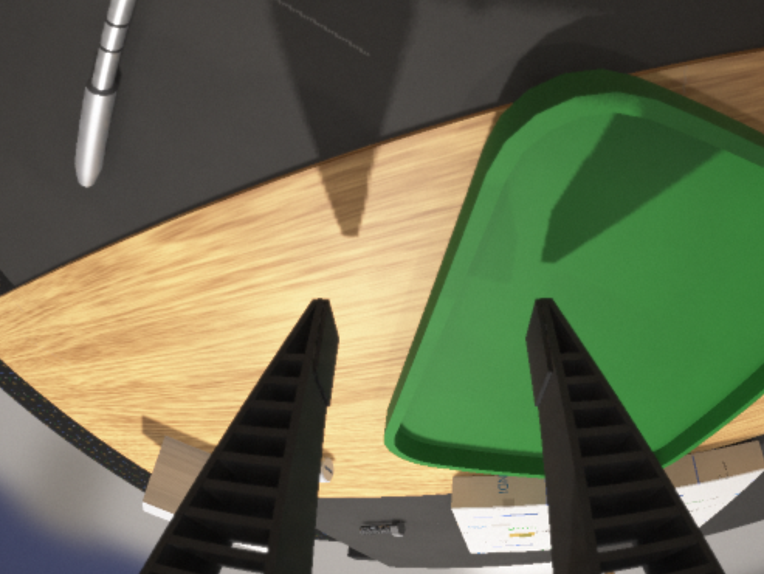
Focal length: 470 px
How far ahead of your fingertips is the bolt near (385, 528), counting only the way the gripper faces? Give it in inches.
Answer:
0.3 in.
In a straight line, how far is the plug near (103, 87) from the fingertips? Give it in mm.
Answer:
108 mm.
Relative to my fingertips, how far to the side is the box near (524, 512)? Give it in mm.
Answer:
Right 56 mm.
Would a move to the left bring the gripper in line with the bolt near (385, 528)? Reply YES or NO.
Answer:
YES.
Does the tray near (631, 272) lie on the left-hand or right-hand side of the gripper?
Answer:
Right.
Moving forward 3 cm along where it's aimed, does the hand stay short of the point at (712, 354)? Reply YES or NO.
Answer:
NO.
